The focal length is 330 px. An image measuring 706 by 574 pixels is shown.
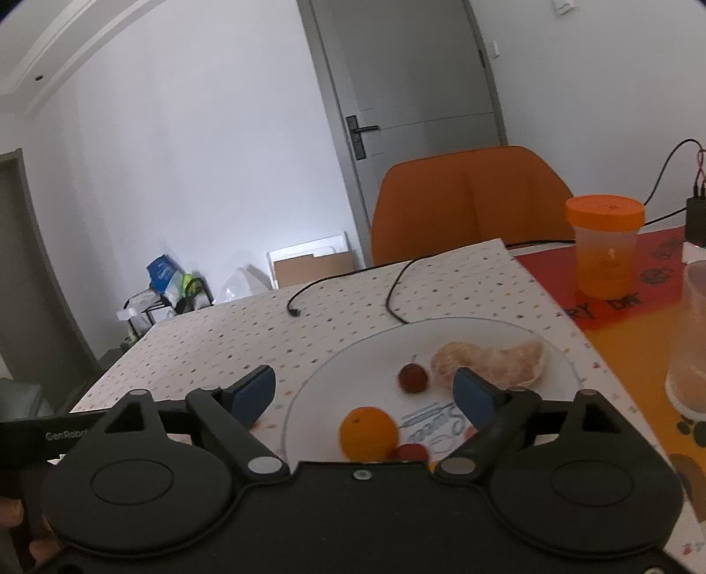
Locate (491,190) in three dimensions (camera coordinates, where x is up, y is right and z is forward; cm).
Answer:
(23.2, 29.1, 68.3)

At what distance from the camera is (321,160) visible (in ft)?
5.27

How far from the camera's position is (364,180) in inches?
64.25

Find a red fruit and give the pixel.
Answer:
(411, 451)

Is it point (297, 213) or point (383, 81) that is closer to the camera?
point (383, 81)

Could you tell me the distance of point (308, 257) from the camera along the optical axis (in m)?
1.76

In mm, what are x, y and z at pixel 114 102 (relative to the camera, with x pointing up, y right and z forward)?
(1244, -1628, 1413)

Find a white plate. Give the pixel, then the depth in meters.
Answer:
(336, 375), 0.273 meters

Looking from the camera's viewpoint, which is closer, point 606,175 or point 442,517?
point 442,517

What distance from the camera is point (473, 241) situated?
0.71 meters

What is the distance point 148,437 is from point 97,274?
2.72 metres

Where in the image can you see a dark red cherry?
[413,378]

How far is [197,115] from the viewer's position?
1.49 meters

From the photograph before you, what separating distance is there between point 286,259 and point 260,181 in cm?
45.8

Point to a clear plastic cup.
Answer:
[693,336]

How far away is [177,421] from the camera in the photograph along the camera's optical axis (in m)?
0.08

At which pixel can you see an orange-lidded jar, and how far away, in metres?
(605, 245), 0.285 metres

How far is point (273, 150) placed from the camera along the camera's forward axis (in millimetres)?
1587

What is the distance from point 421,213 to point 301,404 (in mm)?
544

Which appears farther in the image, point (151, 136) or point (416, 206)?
point (151, 136)

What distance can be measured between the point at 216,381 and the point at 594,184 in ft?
3.83

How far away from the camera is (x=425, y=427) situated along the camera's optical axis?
0.756 ft
